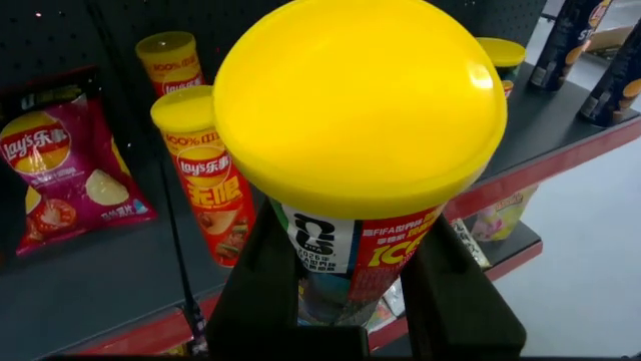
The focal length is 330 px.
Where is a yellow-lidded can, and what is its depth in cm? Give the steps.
Location: (362, 110)
Opposite edges: (262, 190), (500, 87)
Size in the image = sqrt((500 - 262)**2 + (190 - 87)**2) = 259 px
Actual size ~ 5.0 cm
Distance = focal length * actual size / size in the image = 330 * 5.0 / 259 = 6.4 cm
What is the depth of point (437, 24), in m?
0.07
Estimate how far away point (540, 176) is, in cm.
54.1
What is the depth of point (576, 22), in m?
0.62
